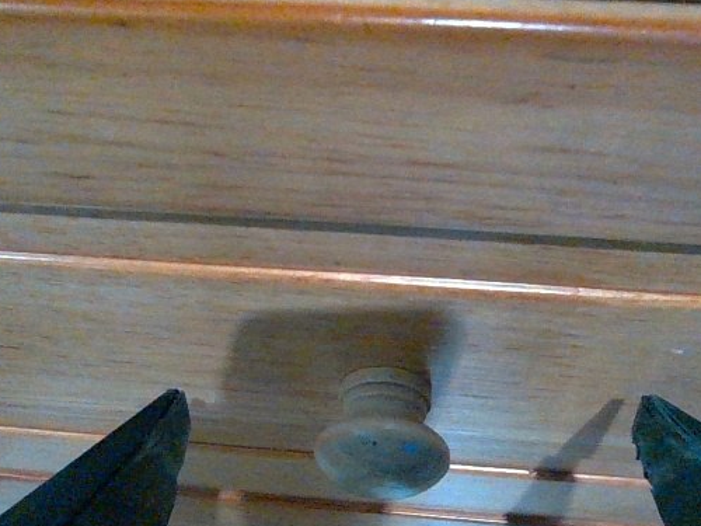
Fingertips to the round knob located at column 382, row 445: how far, in centimeters? Number only. 0.9
